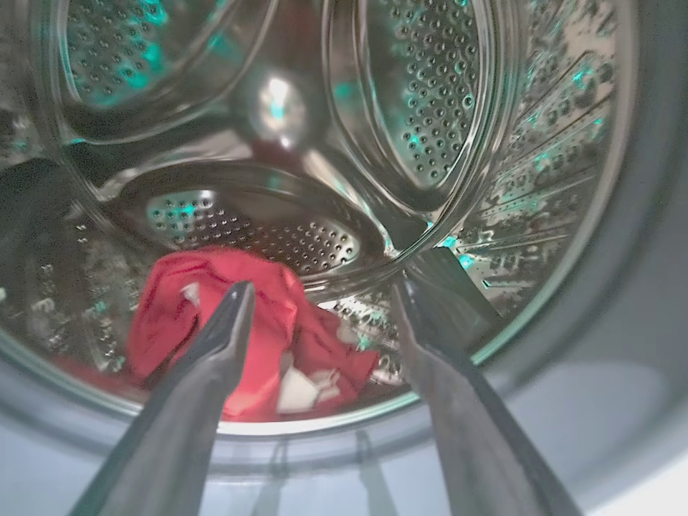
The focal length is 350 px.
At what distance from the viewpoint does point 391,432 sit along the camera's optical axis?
0.690ft

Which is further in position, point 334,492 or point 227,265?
point 227,265

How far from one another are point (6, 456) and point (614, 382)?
0.247 metres

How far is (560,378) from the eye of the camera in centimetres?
14.7

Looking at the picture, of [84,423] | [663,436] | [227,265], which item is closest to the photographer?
[663,436]

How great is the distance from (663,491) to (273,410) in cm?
21.2

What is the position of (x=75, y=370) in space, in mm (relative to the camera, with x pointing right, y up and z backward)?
(-152, -64, -193)

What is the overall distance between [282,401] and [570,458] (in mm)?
190

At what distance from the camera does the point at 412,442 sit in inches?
7.83

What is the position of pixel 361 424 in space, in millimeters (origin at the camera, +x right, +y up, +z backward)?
(11, -104, -222)

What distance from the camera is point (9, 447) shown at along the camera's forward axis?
0.145 m

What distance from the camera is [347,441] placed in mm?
215

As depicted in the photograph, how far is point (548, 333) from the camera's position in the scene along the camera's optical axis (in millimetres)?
156

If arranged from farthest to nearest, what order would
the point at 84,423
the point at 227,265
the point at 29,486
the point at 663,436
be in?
the point at 227,265 → the point at 84,423 → the point at 29,486 → the point at 663,436

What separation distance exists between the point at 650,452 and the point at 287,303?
23.5 centimetres

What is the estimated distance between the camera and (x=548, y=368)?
15.3 centimetres

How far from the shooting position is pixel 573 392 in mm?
142

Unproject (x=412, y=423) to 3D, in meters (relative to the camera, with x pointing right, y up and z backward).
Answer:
(0.040, -0.096, -0.209)

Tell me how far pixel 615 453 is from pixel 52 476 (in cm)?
23.2

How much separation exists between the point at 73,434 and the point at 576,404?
0.232 m

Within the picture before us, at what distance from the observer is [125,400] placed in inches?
8.16

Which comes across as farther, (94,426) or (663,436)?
(94,426)
